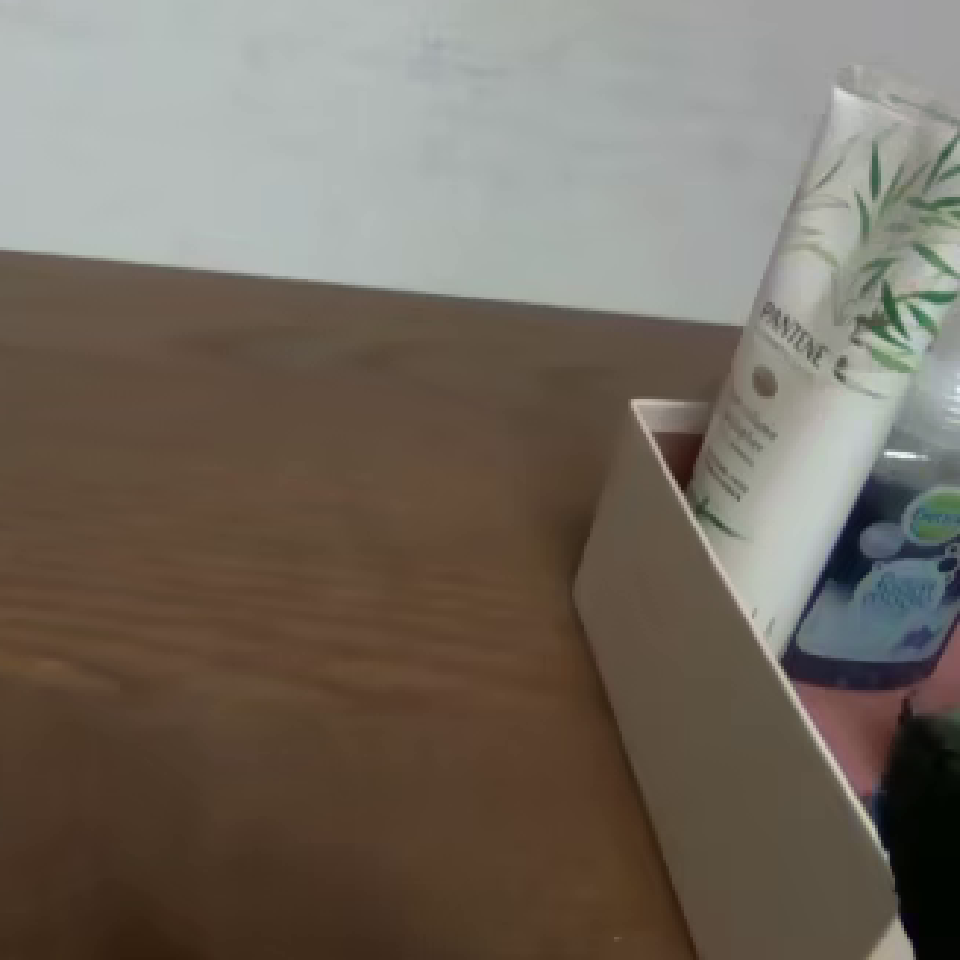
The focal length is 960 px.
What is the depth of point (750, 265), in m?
0.63
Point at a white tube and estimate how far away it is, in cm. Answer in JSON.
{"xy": [914, 162], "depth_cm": 24.4}
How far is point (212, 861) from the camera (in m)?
0.27
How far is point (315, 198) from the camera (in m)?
0.58
